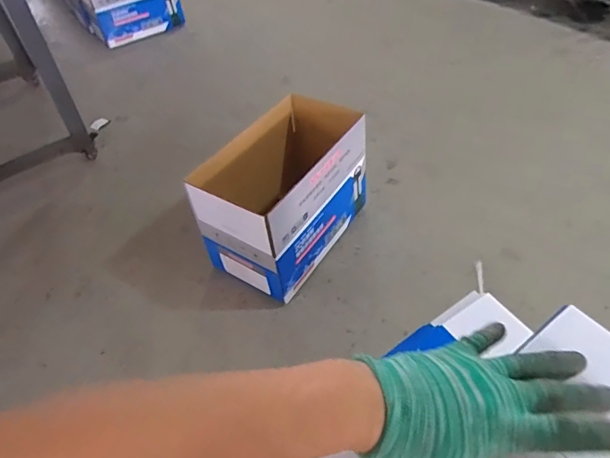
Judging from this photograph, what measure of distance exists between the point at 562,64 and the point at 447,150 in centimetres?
67.7

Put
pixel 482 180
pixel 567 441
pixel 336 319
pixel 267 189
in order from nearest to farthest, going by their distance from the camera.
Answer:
pixel 567 441, pixel 336 319, pixel 267 189, pixel 482 180

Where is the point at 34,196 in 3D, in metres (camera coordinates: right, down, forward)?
(-0.788, -0.094, 1.262)

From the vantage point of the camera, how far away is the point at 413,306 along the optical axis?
975mm

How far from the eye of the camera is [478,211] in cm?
117.3

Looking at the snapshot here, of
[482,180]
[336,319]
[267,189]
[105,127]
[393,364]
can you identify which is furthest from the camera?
[105,127]

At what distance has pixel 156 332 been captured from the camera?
974 millimetres

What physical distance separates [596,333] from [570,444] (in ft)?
0.431

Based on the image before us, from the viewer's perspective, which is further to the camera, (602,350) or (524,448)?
(602,350)

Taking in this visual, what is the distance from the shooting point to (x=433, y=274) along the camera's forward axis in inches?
41.19

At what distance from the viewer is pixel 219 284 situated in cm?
105.5

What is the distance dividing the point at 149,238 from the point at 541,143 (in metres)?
1.196

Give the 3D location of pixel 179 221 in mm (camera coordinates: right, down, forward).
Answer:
(-375, -23, 1295)

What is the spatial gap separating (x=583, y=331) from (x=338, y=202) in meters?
0.707

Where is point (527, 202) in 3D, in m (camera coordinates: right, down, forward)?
(0.611, -0.072, 1.192)

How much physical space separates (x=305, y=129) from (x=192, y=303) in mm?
530

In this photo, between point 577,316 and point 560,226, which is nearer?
point 577,316

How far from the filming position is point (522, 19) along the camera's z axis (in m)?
1.784

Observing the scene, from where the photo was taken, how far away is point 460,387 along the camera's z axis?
1.005 ft

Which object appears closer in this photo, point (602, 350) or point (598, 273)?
point (602, 350)

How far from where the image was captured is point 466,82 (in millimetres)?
1463

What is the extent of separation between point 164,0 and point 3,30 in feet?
2.161

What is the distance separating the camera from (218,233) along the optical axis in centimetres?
95.9
